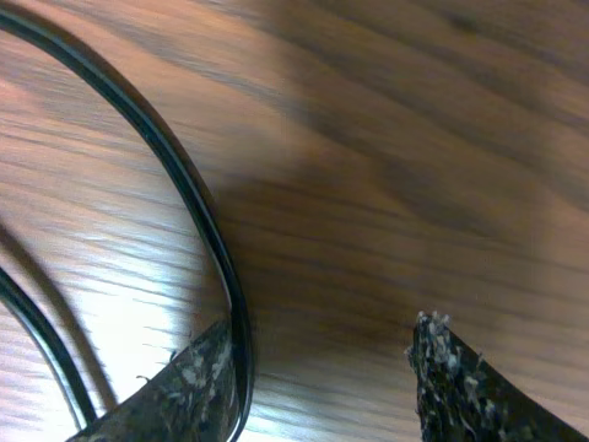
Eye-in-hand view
Input: Find the depth of the surface at x=125, y=161.
A. 0.205 m
B. 0.094 m
C. 0.139 m
Output: B.
Input: Looking at this photo, what's the depth of the surface at x=449, y=130?
A. 0.147 m
B. 0.224 m
C. 0.063 m
D. 0.096 m
Output: D.
Input: i need the depth for the surface at x=545, y=91
A. 0.068 m
B. 0.096 m
Output: B.
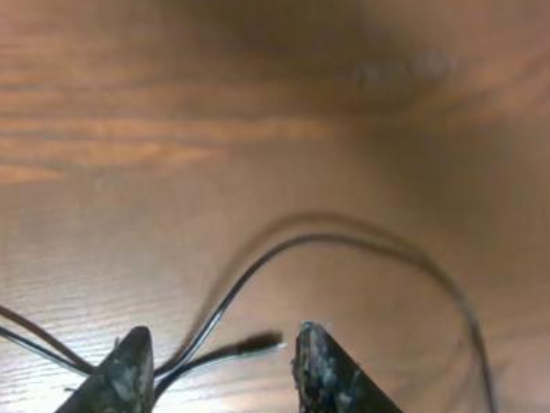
Input: Find the depth of the surface at x=128, y=403.
A. 0.033 m
B. 0.071 m
Output: B.
Input: Looking at this photo, what's the depth of the surface at x=511, y=205?
A. 0.686 m
B. 0.198 m
C. 0.369 m
Output: C.
Input: i need the depth for the surface at x=117, y=51
A. 1.179 m
B. 0.146 m
C. 0.587 m
D. 0.292 m
Output: D.
